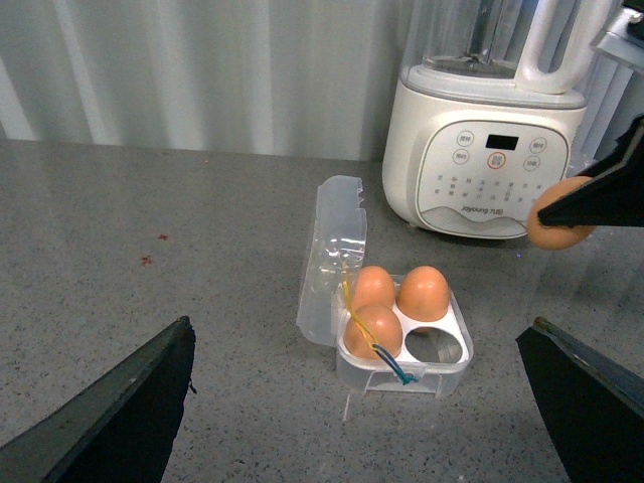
### What is the distance between the camera and the point at <580, 100>?
40.7 centimeters.

### How far apart are the box seen at <407, 325> and the point at <518, 118> in real space, point to point?
24.0 centimeters.

### What distance separates the box seen at <407, 325> from the camera?
30.6 centimeters.

### Okay, the point at <518, 118> versus the point at <477, 22>: which one's closer to the camera?
The point at <518, 118>.

